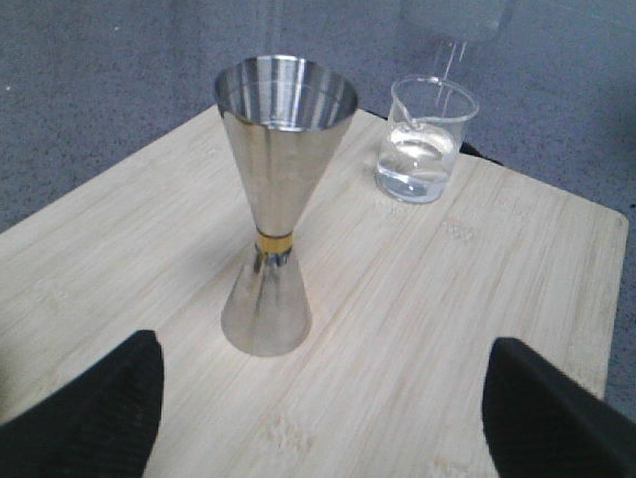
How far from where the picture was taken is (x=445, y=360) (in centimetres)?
24.5

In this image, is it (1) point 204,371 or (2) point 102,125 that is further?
(2) point 102,125

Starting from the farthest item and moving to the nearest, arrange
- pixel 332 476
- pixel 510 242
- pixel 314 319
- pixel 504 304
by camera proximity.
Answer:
pixel 510 242, pixel 504 304, pixel 314 319, pixel 332 476

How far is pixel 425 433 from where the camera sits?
21.9 cm

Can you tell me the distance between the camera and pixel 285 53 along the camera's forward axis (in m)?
0.495

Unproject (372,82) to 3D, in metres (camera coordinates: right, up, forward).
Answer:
(0.049, 0.139, 0.477)

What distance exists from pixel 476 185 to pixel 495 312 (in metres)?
0.108

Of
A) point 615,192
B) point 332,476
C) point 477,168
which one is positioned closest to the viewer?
point 332,476

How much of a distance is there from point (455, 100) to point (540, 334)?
139 millimetres

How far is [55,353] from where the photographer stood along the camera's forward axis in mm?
222

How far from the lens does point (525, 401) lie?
0.319 feet

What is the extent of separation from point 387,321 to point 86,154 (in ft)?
0.726

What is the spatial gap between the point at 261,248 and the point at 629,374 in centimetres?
20.2

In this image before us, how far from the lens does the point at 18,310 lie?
0.235m

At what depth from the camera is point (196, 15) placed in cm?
52.5

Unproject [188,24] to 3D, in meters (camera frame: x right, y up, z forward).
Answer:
(-0.122, 0.202, 0.509)

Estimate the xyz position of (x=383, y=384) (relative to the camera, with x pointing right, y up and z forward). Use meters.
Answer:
(0.028, -0.061, 0.233)

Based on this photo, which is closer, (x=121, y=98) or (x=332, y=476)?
(x=332, y=476)

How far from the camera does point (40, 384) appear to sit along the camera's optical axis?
0.212 m

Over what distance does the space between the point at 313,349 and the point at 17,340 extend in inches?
4.74

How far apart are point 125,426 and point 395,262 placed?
0.208 metres

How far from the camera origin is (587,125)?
0.471 meters

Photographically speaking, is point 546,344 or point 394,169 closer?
point 546,344
